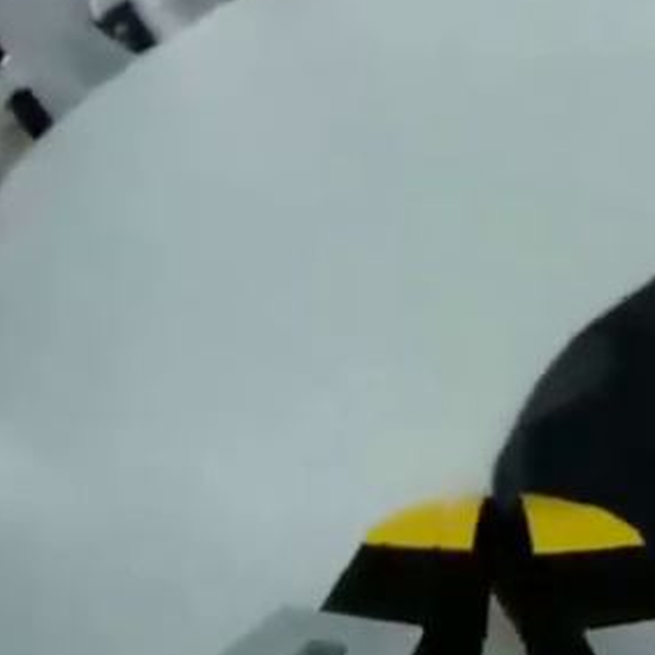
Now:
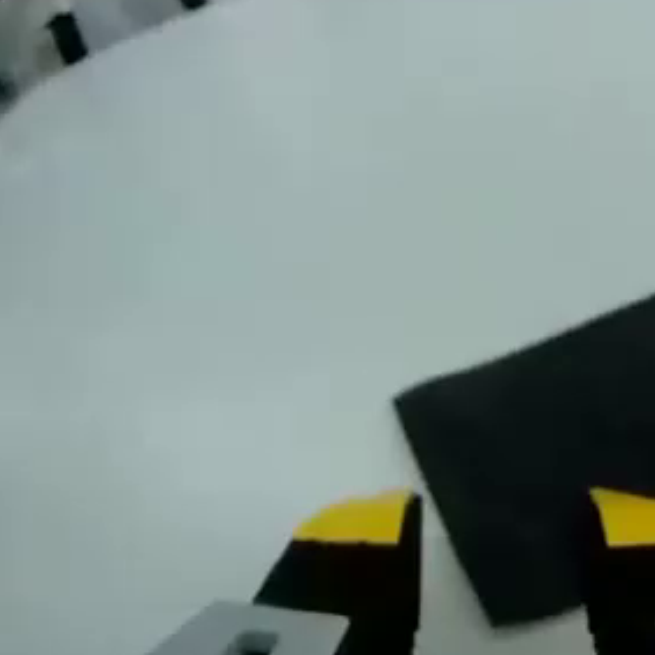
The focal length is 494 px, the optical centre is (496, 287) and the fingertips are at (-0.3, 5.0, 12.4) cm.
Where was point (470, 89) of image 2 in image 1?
[432, 69]
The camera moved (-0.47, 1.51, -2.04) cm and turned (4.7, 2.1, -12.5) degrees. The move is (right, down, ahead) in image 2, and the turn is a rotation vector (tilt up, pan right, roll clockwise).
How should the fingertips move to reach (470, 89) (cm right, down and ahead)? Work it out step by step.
Same point in image 1: (432, 69)
Lens distortion: too large to triangulate
Depth ≈ 31.6 cm
Right of the camera ≈ -1.8 cm
Down from the camera ≈ -13.5 cm
From the fingertips = (right, down, depth) − fingertips = (-1.8, -13.5, 31.6) − (-0.3, 5.0, 12.4) = (-1.5, -18.5, 19.2) cm
Would the fingertips close on that exact spot? no
